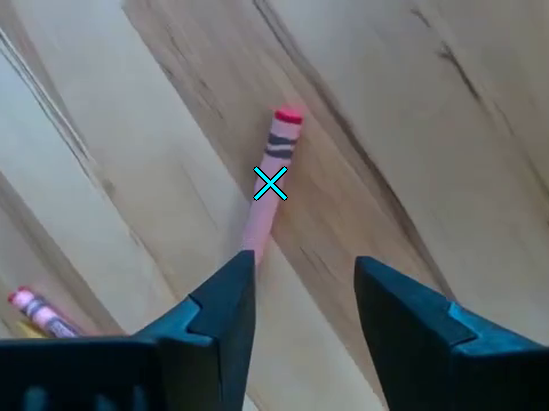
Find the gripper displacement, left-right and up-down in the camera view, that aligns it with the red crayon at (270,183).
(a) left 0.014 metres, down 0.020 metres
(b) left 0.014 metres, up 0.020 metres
b
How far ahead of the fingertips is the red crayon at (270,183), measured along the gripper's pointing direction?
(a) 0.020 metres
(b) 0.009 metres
a
